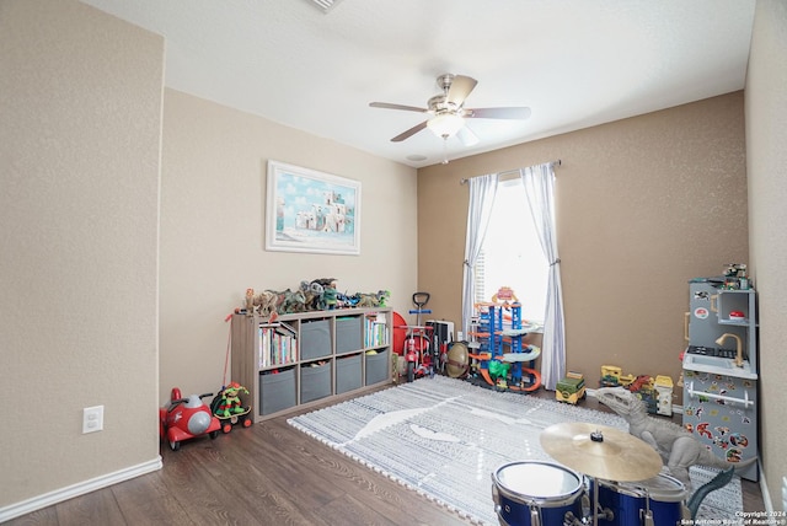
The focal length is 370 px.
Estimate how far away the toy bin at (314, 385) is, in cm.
348.2
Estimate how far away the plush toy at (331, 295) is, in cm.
368.9
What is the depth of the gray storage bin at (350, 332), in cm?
380.9
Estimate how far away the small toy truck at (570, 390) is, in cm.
354.1
